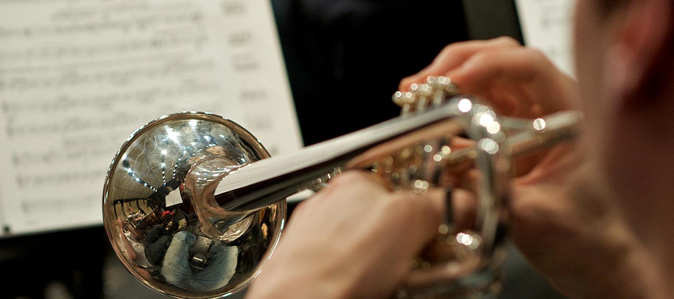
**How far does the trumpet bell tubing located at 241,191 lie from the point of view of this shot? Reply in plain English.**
59.3 centimeters from the camera.

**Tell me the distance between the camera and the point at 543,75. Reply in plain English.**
I'd estimate 57.9 centimeters.

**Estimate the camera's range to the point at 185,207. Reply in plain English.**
It's about 64.5 centimeters away.

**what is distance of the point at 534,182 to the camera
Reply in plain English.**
I'd say 53.8 centimeters.

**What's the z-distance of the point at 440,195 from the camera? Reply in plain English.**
About 49.8 centimeters from the camera.

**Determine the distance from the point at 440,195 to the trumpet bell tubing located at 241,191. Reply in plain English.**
It's about 14.2 centimeters.

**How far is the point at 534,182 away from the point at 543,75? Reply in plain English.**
Close to 7.3 centimeters.

